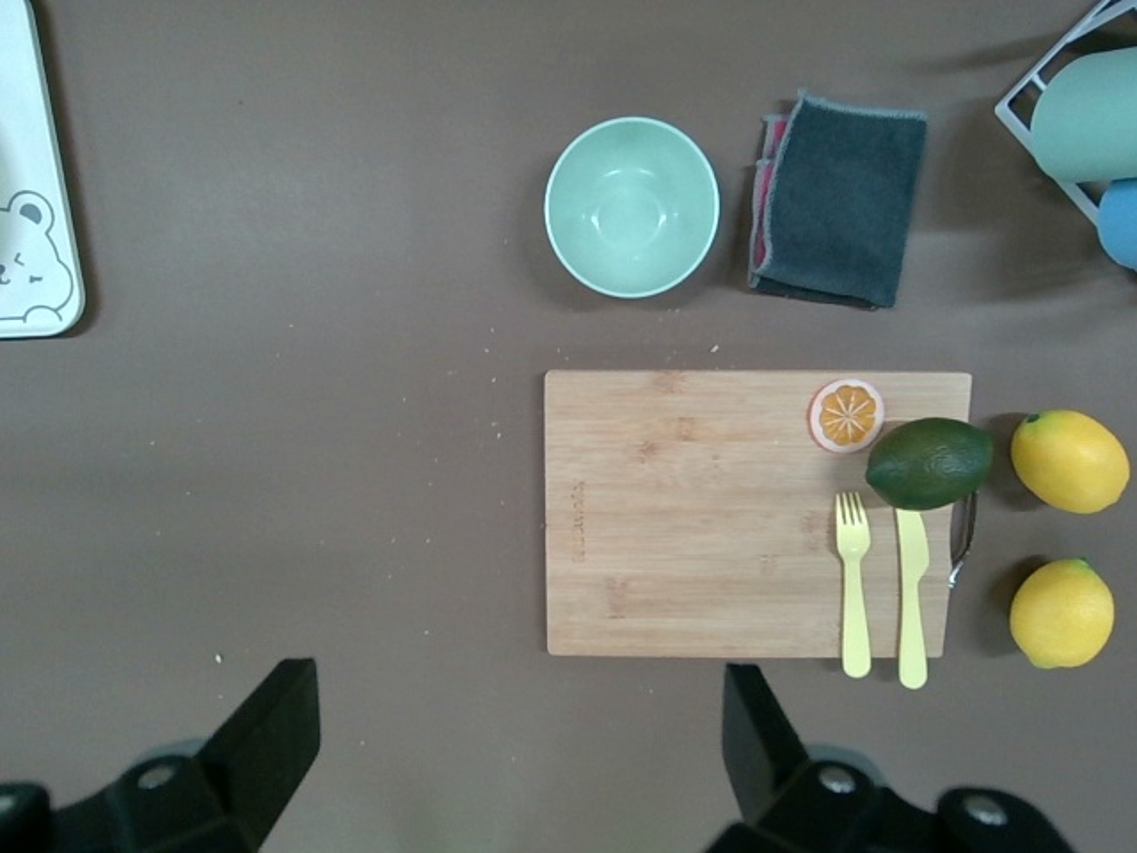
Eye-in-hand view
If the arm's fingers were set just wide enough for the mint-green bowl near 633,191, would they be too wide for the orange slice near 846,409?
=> yes
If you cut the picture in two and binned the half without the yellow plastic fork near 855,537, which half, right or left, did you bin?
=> left
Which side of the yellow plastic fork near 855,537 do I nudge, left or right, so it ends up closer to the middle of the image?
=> right
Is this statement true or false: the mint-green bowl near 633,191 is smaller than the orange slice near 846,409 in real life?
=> false
